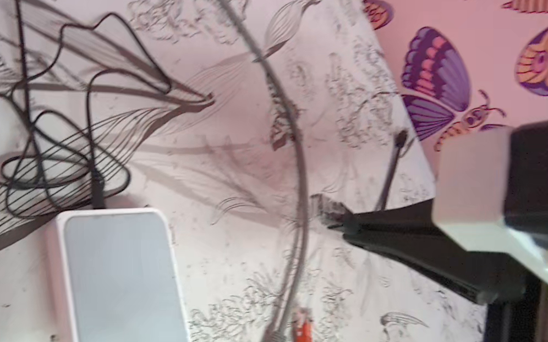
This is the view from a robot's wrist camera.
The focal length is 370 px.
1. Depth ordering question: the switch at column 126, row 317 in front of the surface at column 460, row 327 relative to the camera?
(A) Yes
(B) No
A
